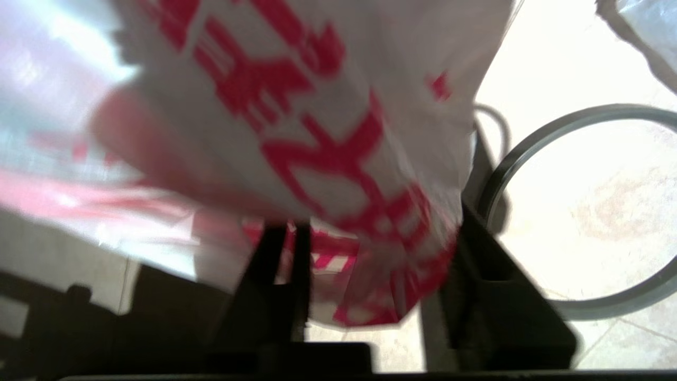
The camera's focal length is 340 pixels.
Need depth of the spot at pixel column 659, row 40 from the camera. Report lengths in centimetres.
The spot at pixel column 659, row 40 sits about 27.7 cm away.
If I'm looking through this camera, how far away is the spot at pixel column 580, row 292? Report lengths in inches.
The depth is 16.3 in.
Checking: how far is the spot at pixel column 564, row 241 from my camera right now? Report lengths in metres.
Close to 0.392 m.
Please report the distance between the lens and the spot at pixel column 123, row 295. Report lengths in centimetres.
46.5 cm or so.
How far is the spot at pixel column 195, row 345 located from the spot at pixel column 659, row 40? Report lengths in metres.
I get 0.620 m.
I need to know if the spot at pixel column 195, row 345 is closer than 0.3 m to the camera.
no
